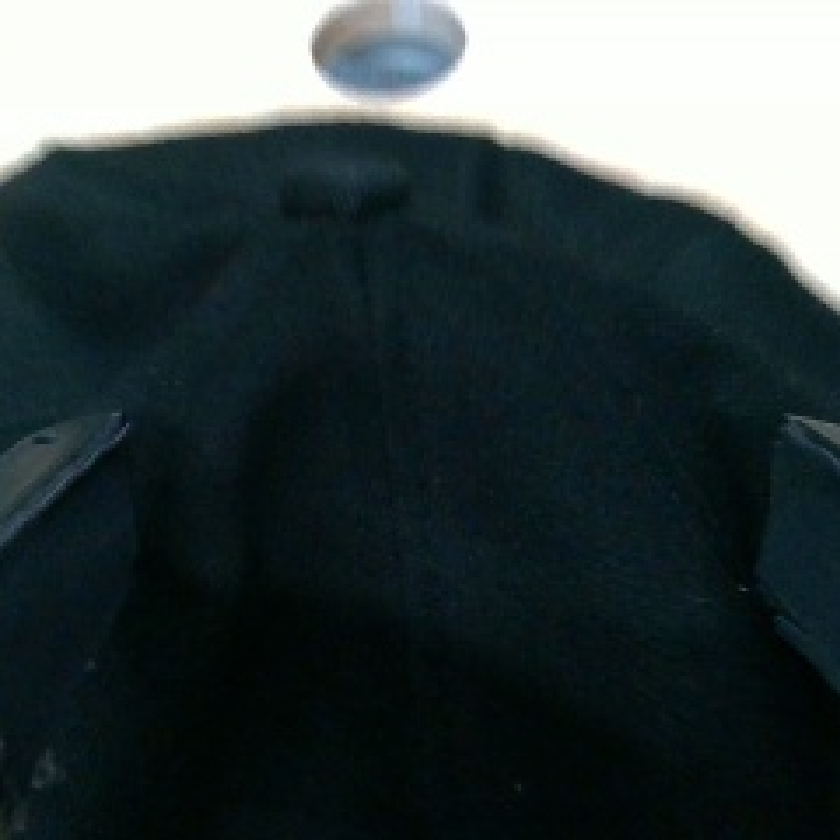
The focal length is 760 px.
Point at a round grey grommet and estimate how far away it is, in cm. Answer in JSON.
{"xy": [386, 40], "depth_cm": 26.5}
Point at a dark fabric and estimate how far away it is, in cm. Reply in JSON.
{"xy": [449, 456], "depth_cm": 14.7}
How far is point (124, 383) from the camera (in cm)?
16.6
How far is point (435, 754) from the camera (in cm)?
10.9
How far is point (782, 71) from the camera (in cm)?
23.9
